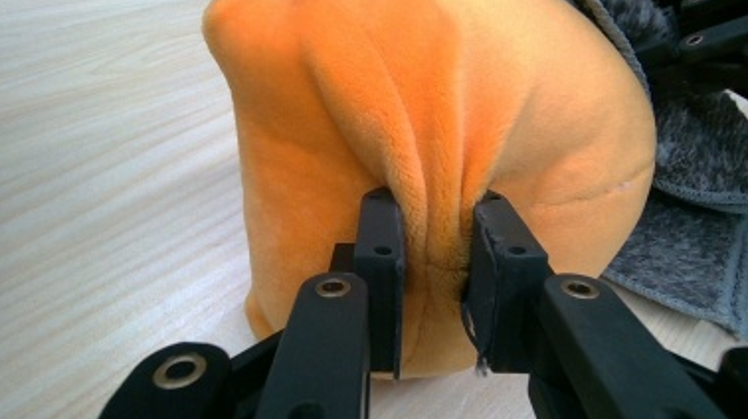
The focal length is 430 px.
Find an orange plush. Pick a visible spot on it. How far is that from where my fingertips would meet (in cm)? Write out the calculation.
Where the fingertips would meet: at (430, 230), depth ~ 11.4 cm
Orange plush: at (426, 82), depth ~ 9.4 cm
Forward = object depth - fingertip depth = 9.4 - 11.4 = -2.0 cm
Right of the fingertips ~ -0.2 cm
Down from the fingertips ~ -3.4 cm
Distance = sqrt(forward**2 + right**2 + down**2) = sqrt((-2.0)**2 + (-0.2)**2 + (-3.4)**2) = 3.9 cm
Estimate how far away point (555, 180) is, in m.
0.111
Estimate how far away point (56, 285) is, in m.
0.155
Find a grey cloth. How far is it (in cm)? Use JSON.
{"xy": [683, 263], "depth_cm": 19.7}
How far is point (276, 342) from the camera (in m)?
0.071
